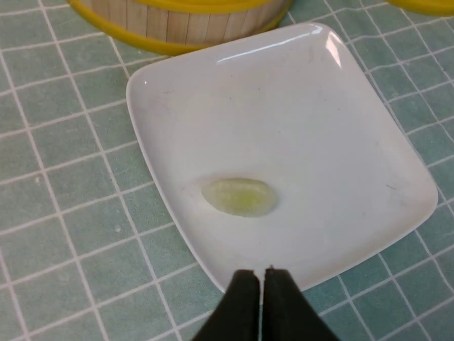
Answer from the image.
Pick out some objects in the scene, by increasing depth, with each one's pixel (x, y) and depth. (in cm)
1. yellow object: [171, 27], 41.0 cm
2. white square plate: [291, 109], 44.9 cm

